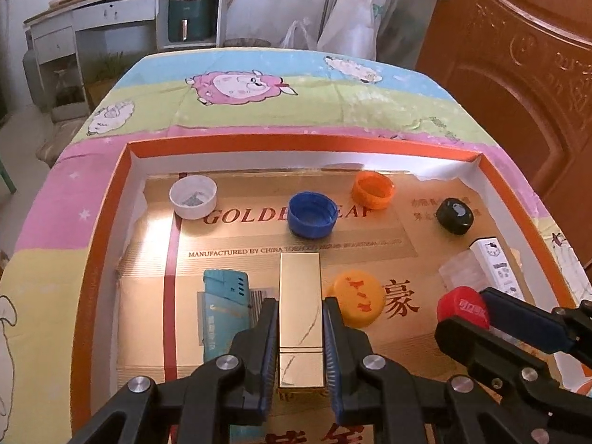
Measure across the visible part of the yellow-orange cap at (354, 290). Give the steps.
Physical span ≈ 2.9 cm
Opposite edges: (344, 272), (372, 321)
Apparent span = √((372 − 344)² + (321 − 272)²) = 56 px
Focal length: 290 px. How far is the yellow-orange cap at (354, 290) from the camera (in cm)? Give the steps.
Depth = focal length × physical span ÷ apparent span = 290 × 2.9 ÷ 56 = 15.0 cm
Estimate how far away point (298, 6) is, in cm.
142.5
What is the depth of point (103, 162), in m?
0.195
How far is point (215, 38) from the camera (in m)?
1.237
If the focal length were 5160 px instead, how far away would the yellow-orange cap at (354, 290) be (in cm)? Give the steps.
Depth = focal length × physical span ÷ apparent span = 5160 × 2.9 ÷ 56 = 267.2 cm
